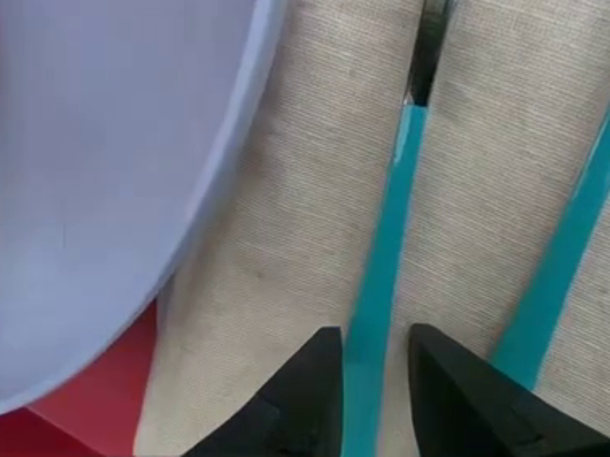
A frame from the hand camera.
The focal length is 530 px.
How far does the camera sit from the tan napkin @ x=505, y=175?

100 millimeters

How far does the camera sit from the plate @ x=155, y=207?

127 millimeters

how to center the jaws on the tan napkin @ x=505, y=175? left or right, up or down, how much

24 millimeters right / 35 millimeters up

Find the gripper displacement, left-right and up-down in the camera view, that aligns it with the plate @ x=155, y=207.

51 millimeters left / 22 millimeters up

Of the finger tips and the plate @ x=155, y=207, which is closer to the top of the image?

the plate @ x=155, y=207

